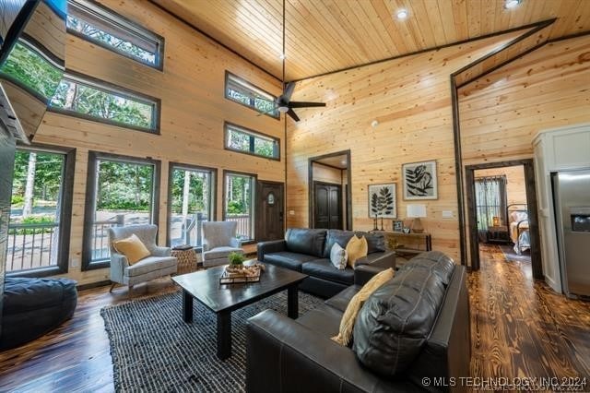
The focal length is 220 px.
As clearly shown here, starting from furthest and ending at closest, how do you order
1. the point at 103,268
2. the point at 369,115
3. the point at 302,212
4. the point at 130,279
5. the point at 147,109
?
the point at 302,212 > the point at 369,115 > the point at 147,109 > the point at 103,268 > the point at 130,279

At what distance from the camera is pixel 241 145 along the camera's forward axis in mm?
5922

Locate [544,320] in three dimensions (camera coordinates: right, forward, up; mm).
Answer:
(2748, 2473, -1367)

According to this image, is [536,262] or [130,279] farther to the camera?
[536,262]

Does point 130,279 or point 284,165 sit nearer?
point 130,279

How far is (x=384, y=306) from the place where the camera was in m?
0.89

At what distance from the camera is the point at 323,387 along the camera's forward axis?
89 cm

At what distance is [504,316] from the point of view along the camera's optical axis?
101 inches

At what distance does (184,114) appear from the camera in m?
4.75

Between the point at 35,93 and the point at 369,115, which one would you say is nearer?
the point at 35,93

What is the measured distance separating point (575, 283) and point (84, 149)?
7303 mm

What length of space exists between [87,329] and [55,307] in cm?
39

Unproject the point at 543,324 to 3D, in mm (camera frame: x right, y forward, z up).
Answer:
(2652, 2395, -1363)

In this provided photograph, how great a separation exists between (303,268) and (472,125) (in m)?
4.54

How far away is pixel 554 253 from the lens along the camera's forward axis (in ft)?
10.6

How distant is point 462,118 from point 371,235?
11.7 ft

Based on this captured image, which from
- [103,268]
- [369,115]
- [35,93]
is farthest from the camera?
[369,115]

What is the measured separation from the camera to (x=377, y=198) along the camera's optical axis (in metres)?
5.15

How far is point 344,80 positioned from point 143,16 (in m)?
4.45

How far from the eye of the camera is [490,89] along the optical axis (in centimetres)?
451

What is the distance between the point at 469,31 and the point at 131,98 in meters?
6.27

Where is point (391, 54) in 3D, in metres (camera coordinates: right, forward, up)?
(2.12, 4.94, 3.12)

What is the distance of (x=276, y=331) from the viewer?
1.16 m
